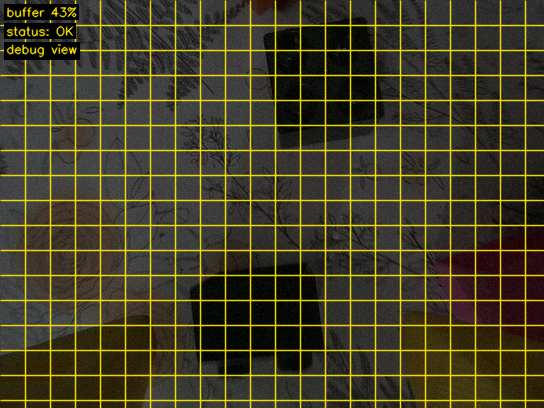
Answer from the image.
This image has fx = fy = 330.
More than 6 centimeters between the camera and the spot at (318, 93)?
Yep.
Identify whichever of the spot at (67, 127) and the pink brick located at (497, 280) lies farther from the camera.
The spot at (67, 127).
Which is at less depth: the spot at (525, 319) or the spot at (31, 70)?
The spot at (525, 319).
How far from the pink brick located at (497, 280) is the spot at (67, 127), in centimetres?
Roughly 14.4 centimeters.
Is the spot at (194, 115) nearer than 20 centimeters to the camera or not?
Yep.
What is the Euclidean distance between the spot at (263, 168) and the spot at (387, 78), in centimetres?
Roughly 5.3 centimeters.
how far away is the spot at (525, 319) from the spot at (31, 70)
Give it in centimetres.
Roughly 17.5 centimeters.
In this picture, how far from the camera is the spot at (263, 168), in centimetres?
Roughly 11.5 centimeters.
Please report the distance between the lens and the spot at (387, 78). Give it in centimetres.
Roughly 11.5 centimeters.
